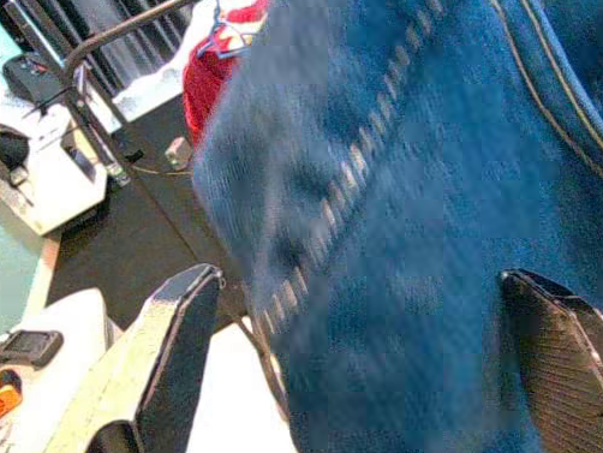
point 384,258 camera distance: 97 mm
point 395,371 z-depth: 98 mm
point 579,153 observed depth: 102 mm
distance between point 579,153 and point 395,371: 62 mm
